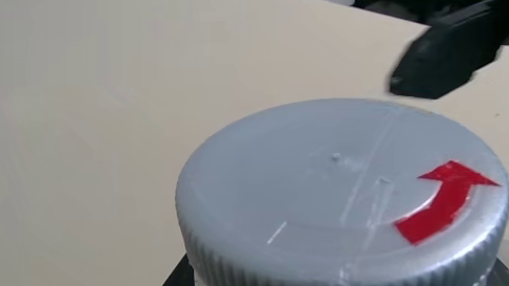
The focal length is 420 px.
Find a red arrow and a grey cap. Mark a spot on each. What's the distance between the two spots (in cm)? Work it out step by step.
Red arrow: at (458, 177), depth ≈ 7.1 cm
Grey cap: at (336, 214), depth ≈ 6.3 cm
Difference across the image ≈ 2.2 cm
Depth difference = 7.1 - 6.3 = 0.8 cm
Straight-line distance = √(difference across the image² + depth difference²) = √(2.2² + 0.8²) = 2.3 cm
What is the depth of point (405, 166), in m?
0.073
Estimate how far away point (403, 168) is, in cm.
7.3
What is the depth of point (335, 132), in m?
0.082
